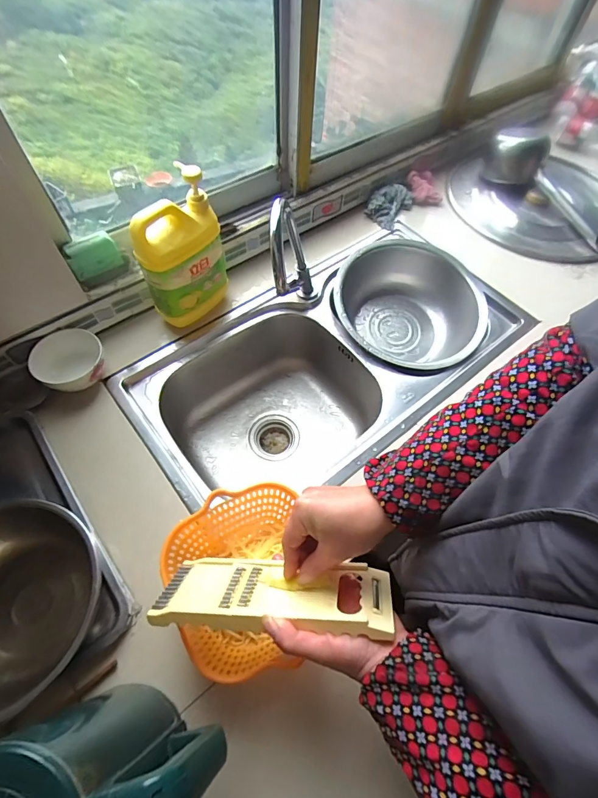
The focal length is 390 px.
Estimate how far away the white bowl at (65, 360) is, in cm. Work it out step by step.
Edges: (27, 360), (104, 360)
Actual span ≈ 12.7 cm
Apparent span = 104 - 27 = 77 px
Depth = focal length · actual span / apparent span = 390 · 12.7 / 77 = 64.3 cm
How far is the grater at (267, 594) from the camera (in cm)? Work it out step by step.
Edges: (151, 606), (395, 621)
Actual span ≈ 25.6 cm
Apparent span = √((395 - 151)² + (621 - 606)²) = 244 px
Depth = focal length · actual span / apparent span = 390 · 25.6 / 244 = 40.9 cm
